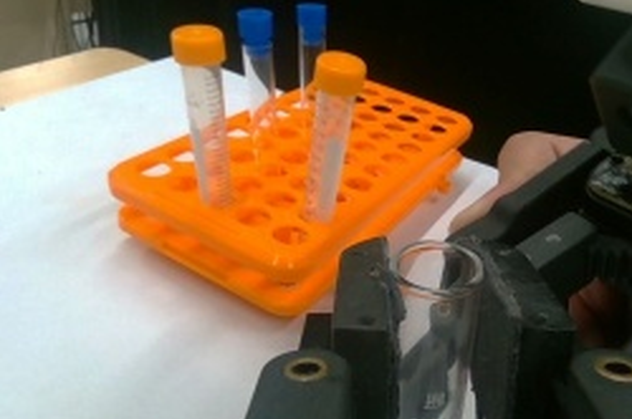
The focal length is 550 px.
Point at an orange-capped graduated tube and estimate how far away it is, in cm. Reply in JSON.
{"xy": [198, 46], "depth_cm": 22.2}
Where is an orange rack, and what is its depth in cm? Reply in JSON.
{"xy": [251, 246], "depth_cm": 25.5}
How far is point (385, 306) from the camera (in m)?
0.09
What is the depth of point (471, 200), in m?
0.42
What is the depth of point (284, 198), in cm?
29.4
